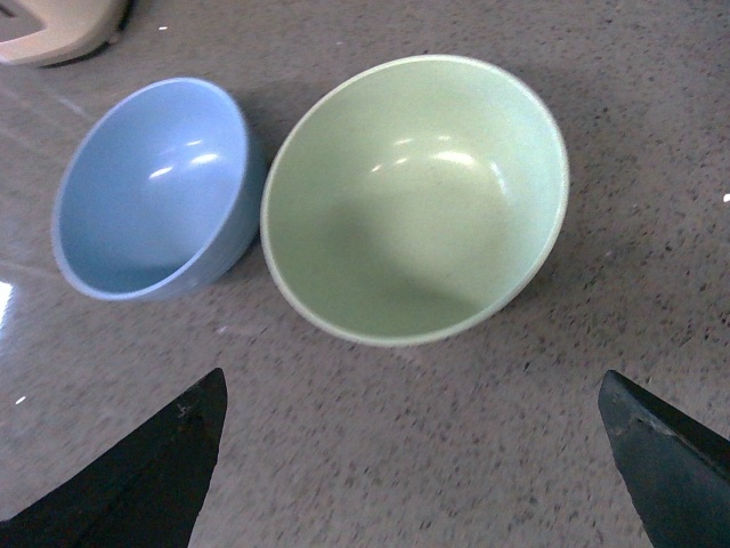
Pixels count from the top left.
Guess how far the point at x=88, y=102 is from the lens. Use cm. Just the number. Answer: 37.8
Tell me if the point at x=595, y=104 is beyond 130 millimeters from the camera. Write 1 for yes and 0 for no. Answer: 1
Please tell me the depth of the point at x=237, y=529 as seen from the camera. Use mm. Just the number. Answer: 234
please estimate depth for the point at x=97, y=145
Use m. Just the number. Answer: 0.278
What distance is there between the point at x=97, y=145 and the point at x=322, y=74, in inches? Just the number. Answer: 5.8
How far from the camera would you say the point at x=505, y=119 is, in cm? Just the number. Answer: 19.4
